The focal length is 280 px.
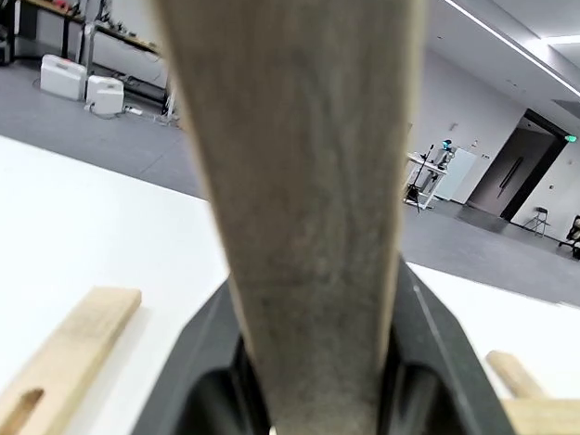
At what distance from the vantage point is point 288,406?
0.191ft

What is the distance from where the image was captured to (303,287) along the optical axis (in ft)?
0.16

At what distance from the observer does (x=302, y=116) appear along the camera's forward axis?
0.124 feet

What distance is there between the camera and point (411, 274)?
7.0cm

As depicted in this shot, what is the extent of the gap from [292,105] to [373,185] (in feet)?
0.05

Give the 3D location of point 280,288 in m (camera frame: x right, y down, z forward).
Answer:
(-0.002, 0.013, 0.049)

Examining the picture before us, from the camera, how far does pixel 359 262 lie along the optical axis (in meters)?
0.05

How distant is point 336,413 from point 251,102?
0.06 meters

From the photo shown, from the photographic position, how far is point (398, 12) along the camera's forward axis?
33 mm

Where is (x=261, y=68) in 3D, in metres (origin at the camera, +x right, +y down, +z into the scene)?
(-0.003, -0.018, 0.036)

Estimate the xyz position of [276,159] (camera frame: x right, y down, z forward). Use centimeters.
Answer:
(-0.2, -0.8, 4.0)

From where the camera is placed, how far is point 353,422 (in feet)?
0.19

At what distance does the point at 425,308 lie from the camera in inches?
2.36

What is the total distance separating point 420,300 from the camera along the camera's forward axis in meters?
0.06

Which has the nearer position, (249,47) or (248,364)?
(249,47)
